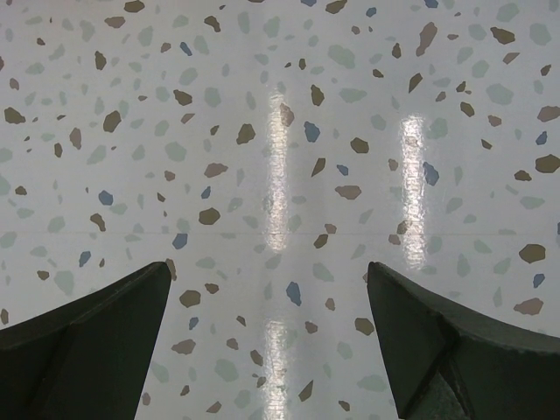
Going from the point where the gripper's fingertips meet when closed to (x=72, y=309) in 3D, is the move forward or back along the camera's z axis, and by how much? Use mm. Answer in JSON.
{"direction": "back", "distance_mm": 57}

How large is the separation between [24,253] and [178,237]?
15.0cm

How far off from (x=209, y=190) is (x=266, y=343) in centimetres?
13.7

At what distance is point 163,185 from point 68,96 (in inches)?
5.18

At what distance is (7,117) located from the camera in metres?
0.325

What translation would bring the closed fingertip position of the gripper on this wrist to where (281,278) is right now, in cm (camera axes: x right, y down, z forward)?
(0.5, 3.0, 13.3)

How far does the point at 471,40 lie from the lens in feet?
0.915

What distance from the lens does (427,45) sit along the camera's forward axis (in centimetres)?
28.3

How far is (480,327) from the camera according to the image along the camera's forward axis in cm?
7.9

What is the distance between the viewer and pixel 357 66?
289mm

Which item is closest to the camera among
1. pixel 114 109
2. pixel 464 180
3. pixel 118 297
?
pixel 118 297

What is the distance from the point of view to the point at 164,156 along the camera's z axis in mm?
303

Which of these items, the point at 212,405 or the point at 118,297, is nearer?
the point at 118,297

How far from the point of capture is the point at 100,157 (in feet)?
1.018

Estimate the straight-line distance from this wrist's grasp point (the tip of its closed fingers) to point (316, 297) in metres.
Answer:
0.139

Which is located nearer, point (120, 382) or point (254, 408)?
point (120, 382)

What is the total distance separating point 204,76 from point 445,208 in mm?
236

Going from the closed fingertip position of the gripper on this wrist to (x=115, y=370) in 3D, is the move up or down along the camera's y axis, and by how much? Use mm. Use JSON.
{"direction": "down", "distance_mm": 22}

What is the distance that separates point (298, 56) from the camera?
0.296 m

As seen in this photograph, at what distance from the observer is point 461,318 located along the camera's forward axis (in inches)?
3.41

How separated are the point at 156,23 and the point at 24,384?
334 millimetres

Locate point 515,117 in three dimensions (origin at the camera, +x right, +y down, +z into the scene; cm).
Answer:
(18.4, -7.6, 26.9)

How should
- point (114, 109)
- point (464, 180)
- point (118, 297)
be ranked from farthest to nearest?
point (114, 109)
point (464, 180)
point (118, 297)

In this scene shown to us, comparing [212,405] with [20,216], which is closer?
[212,405]

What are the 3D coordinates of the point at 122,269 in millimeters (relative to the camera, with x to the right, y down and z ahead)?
(-144, 49, 298)

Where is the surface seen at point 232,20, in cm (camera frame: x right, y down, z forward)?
(-4.8, -17.4, 30.6)

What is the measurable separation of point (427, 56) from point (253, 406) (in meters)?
0.322
